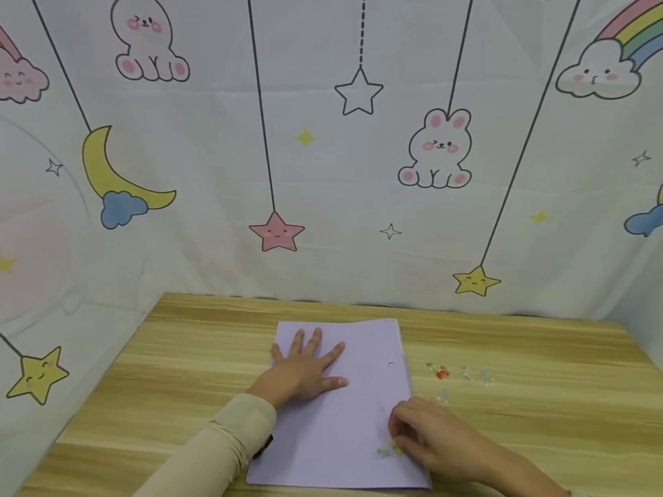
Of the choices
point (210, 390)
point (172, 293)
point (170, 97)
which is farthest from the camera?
point (172, 293)

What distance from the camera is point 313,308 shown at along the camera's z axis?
0.751 metres

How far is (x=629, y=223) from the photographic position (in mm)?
594

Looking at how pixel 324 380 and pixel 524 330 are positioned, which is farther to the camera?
pixel 524 330

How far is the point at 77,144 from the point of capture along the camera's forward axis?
1.685 feet

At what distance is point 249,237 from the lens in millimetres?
654

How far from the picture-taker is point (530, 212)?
576 mm

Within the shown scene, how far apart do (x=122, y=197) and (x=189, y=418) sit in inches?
17.50

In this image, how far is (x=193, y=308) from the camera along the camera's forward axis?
0.733 m

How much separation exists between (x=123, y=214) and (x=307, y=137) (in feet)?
1.261

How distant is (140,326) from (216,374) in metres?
0.217

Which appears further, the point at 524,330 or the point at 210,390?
the point at 524,330

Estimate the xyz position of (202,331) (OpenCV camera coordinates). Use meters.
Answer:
(-0.264, 0.188, 0.681)

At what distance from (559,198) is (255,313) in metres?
0.610

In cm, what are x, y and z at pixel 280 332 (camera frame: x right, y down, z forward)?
(-10.3, 18.8, 67.6)

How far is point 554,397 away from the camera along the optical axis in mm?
582

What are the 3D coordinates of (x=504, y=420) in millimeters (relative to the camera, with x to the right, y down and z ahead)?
(269, 299, 540)

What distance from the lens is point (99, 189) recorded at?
565 millimetres

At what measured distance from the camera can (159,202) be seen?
0.626 metres

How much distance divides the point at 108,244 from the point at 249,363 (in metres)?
0.347

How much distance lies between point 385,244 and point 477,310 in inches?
10.59

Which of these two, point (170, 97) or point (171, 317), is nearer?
point (170, 97)

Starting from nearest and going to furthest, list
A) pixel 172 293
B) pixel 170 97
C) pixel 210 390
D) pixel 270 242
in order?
pixel 170 97
pixel 210 390
pixel 270 242
pixel 172 293
